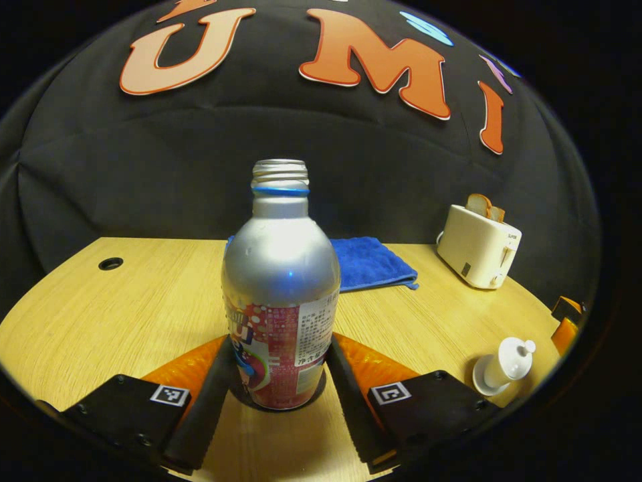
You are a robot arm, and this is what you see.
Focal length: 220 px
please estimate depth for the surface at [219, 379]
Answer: It's 8.4cm away.
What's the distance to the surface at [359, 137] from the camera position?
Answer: Roughly 39.0cm from the viewpoint.
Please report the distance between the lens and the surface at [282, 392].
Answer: Approximately 10.6cm.
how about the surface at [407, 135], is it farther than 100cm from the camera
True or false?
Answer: False
